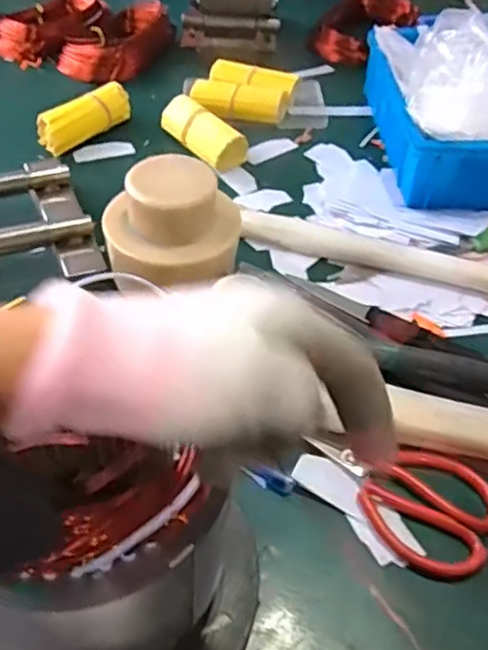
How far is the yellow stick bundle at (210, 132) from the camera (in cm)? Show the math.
Edge pixels: (165, 107), (244, 162)
True span ≈ 11.1 cm
Span in pixels = √((244 - 165)² + (162 - 107)²) = 96 px
Focal length ≈ 650 px
Depth = focal length × true span / span in pixels = 650 × 11.1 / 96 = 75.2 cm
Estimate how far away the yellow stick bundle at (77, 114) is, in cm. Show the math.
Edge pixels: (38, 140), (129, 95)
True span ≈ 12.1 cm
Span in pixels = √((129 - 38)² + (140 - 95)²) = 102 px
Depth = focal length × true span / span in pixels = 650 × 12.1 / 102 = 77.1 cm
